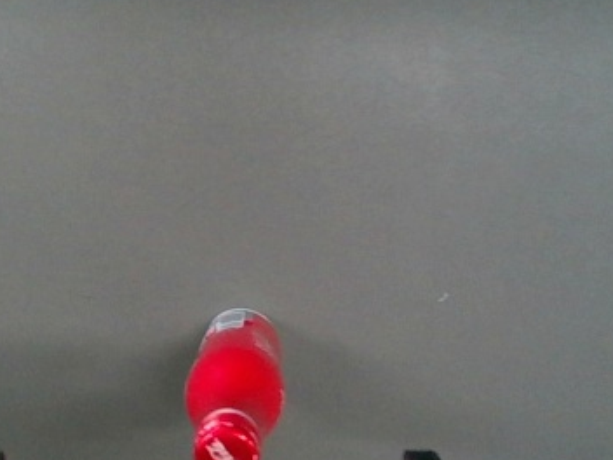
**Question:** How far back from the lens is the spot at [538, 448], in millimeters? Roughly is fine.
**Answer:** Approximately 480 mm.

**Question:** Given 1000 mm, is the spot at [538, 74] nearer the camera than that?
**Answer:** Yep.

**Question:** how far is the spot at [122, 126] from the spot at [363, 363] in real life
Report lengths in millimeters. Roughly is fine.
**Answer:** Looks like 229 mm.

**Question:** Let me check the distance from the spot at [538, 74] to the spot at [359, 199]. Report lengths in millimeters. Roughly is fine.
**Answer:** My estimate is 145 mm.

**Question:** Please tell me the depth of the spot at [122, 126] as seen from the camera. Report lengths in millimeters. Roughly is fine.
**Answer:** Its depth is about 441 mm.

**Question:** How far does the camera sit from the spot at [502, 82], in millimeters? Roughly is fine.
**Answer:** 460 mm, roughly.

